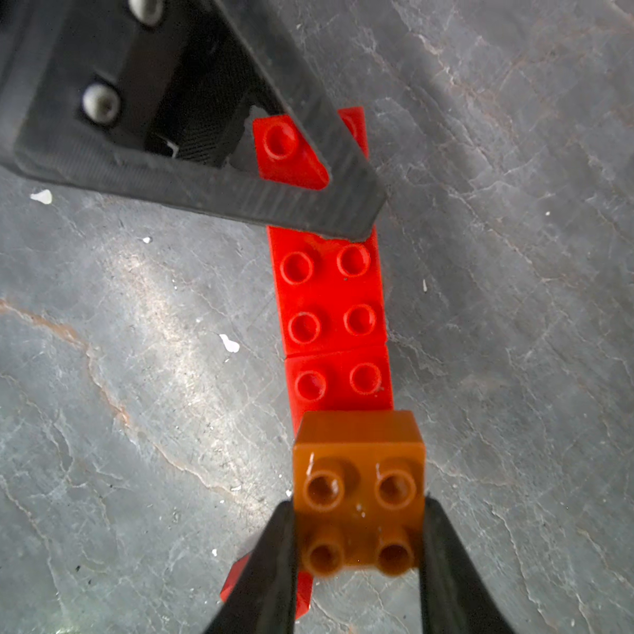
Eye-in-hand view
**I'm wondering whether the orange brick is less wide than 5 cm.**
yes

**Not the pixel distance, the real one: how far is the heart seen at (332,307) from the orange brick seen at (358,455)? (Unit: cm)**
3.9

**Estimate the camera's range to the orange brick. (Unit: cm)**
8.4

